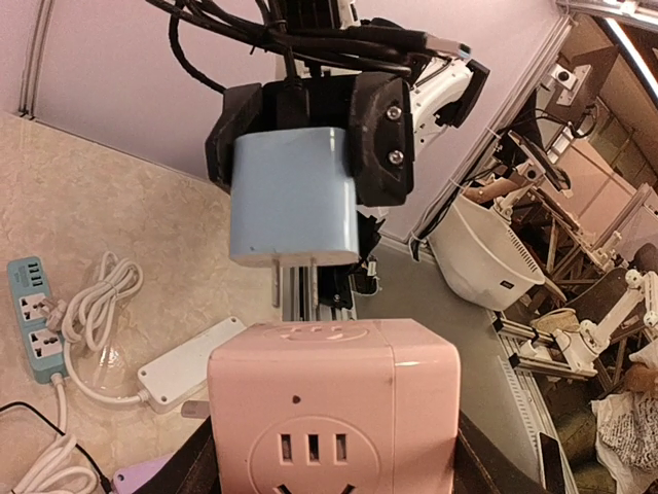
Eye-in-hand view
- Let me know the depth of the point at (623, 184). Reply in plain English.
- From the viewpoint of this photo, the point at (623, 184) is 310.5 cm away.
- How far is the point at (340, 365) from where the picture was taken? Reply in plain English.
- Seen from the camera, the point at (340, 365) lies at a depth of 7.5 cm.
- In terms of distance from the camera, by what margin does the point at (486, 160) exceed the point at (23, 173)? Reply in plain English.
- Along the optical axis, the point at (486, 160) is offset behind the point at (23, 173) by 32.2 cm.
- I need to know which of the point at (414, 465) and the point at (570, 353) is farther from the camera. Reply in plain English.
- In this photo, of the point at (414, 465) and the point at (570, 353), the more distant one is the point at (570, 353).
- Depth reading at the point at (64, 67)? Reply in plain English.
- The z-distance from the camera to the point at (64, 67) is 58.0 cm.
